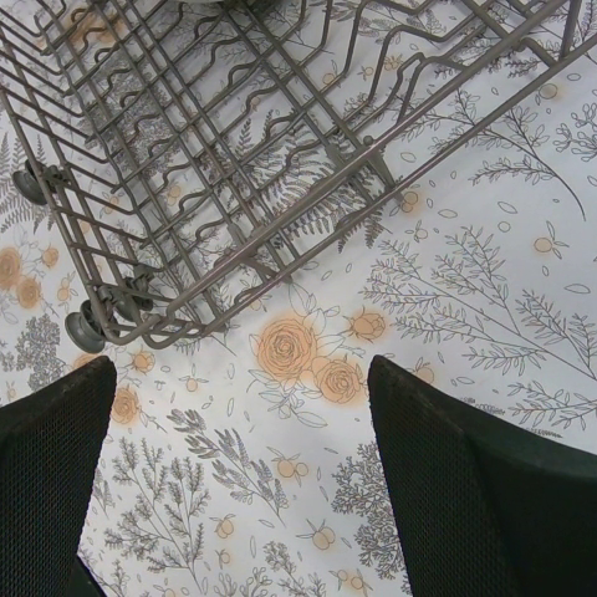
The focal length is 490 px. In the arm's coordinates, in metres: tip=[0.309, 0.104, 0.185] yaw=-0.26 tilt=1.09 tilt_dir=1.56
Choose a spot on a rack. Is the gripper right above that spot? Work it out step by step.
Rack: pixel (220, 142)
Where the gripper would land: (361, 377)
Offset right in the picture: about -0.095 m
Offset up in the picture: about 0.172 m
Picture right, in the arm's axes = (cos(yaw), sin(yaw)) = (cos(-0.26), sin(-0.26)) = (0.966, -0.257)
Picture up, in the arm's axes = (-sin(yaw), cos(yaw)) = (0.257, 0.966)
Move = offset right * picture right + offset up * picture up = -0.095 * (0.966, -0.257) + 0.172 * (0.257, 0.966) = (-0.048, 0.191) m
New position = tip + move = (0.309, 0.104) + (-0.048, 0.191) = (0.261, 0.295) m
Distance to move = sqrt((-0.048)^2 + 0.191^2) = 0.197 m
Lined up (within 0.02 m)? 0.197 >= 0.02, so no
